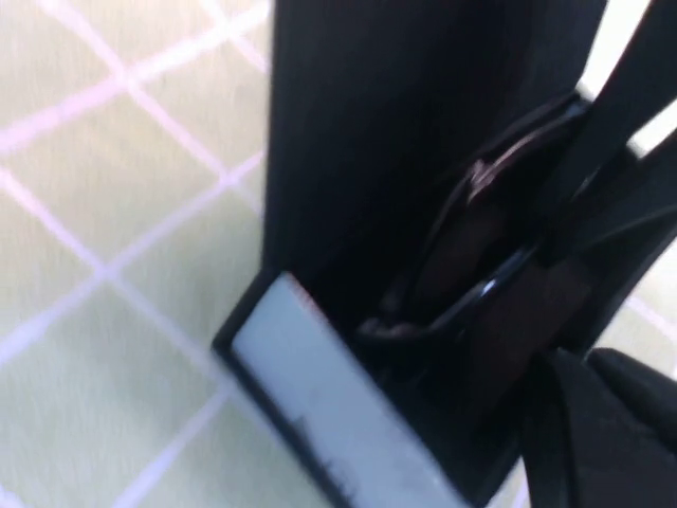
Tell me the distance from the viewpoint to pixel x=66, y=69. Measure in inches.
Its depth is about 6.7 inches.
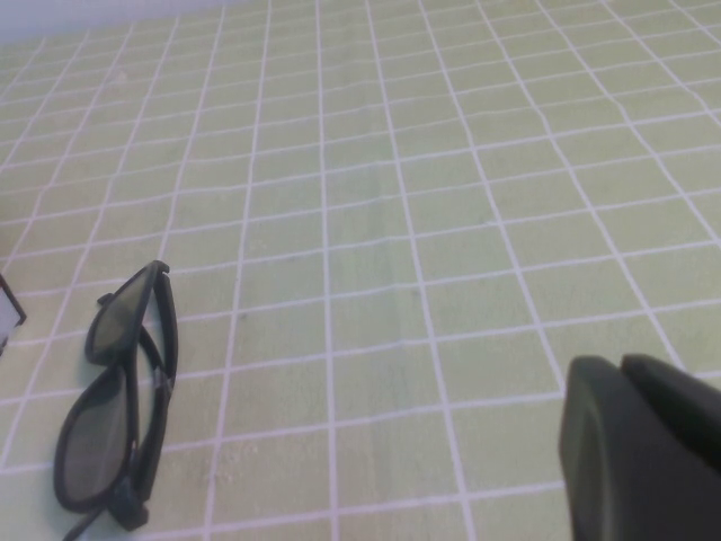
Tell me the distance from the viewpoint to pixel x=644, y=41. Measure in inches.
Its depth is about 21.3 inches.
